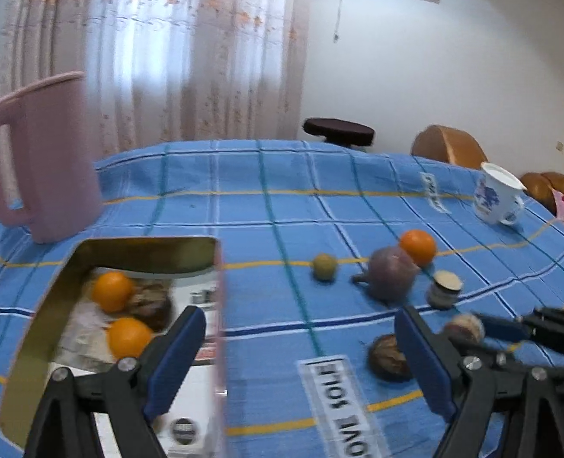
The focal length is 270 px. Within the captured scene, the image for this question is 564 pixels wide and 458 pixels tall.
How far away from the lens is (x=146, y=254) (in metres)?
0.22

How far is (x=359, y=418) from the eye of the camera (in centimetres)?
13.4

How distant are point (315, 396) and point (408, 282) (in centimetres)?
12.7

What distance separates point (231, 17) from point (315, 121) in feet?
3.74

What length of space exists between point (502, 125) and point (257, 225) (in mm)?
2772

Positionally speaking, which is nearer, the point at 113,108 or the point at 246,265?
the point at 246,265

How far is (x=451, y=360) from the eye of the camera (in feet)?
0.21

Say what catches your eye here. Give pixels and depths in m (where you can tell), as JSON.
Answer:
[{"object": "purple fruit", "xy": [391, 273], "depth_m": 0.208}, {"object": "small green fruit", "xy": [324, 267], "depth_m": 0.244}, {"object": "tin", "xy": [216, 318]}, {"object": "small capped jar", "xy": [445, 288], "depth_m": 0.208}, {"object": "desk", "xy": [263, 219], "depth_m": 0.337}]

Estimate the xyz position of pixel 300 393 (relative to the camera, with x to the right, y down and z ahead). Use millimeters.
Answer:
(11, 109, 152)

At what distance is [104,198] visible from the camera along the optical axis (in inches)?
14.20

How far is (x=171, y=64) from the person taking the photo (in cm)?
99.6

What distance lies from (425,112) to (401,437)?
103.09 inches

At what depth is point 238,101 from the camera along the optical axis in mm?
1568

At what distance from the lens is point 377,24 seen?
1797 millimetres

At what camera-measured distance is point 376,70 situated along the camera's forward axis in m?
2.04

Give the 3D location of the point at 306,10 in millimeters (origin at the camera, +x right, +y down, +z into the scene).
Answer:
(189, -2048, 1835)

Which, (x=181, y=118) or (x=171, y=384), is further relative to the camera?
(x=181, y=118)

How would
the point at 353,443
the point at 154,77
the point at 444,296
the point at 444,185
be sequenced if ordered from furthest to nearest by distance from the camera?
the point at 154,77, the point at 444,185, the point at 444,296, the point at 353,443
